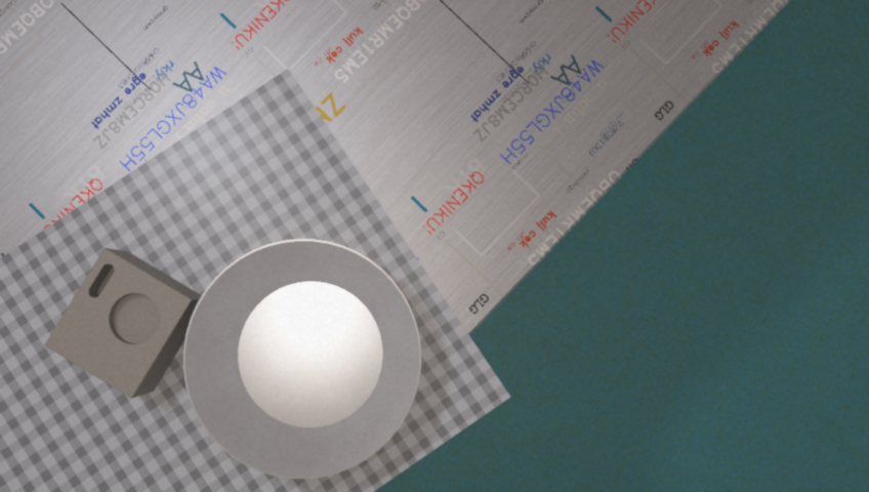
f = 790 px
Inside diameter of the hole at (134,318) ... 3.8 cm
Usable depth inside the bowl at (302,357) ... 3.7 cm
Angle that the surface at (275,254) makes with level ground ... 54 deg
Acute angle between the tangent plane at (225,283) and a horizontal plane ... 54 deg
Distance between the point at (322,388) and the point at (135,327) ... 14.5 cm
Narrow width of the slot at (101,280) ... 0.9 cm
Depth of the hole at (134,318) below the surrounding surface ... 0.9 cm
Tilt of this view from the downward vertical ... 4 deg
